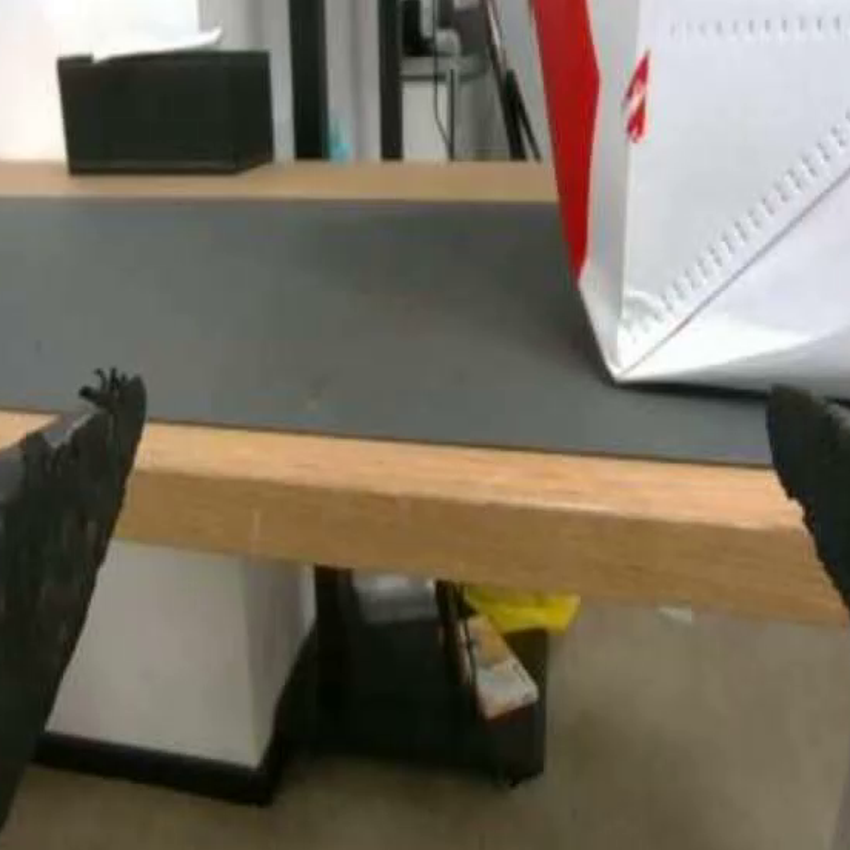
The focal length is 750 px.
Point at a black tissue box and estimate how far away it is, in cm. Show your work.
Location: (162, 111)
Opposite edges: (64, 113), (272, 110)
Apparent span = √((272 − 64)² + (113 − 110)²) = 208 px
Physical span ≈ 22.3 cm
Depth = focal length × physical span ÷ apparent span = 750 × 22.3 ÷ 208 = 80.4 cm
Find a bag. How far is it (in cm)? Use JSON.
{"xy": [839, 68], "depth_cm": 22.2}
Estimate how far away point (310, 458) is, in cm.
23.4
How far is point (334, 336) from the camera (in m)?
0.323
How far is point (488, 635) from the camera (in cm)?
129.4
